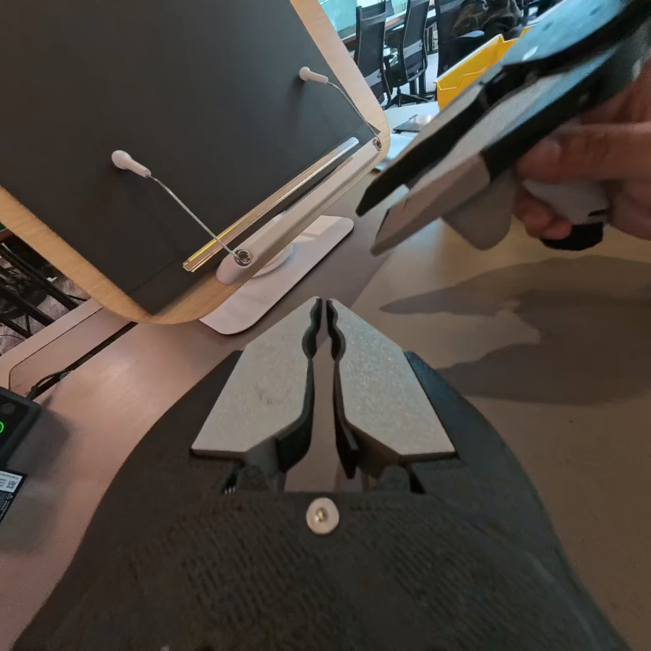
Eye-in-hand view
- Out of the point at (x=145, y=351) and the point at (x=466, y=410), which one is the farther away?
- The point at (x=145, y=351)
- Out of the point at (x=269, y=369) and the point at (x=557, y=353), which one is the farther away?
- The point at (x=557, y=353)
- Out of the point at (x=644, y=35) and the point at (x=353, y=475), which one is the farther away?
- The point at (x=353, y=475)
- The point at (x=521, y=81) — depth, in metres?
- Roughly 0.145 metres
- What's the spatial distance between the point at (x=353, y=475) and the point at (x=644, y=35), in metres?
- Roughly 0.226 metres
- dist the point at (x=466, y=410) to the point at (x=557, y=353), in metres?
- Roughly 0.149 metres
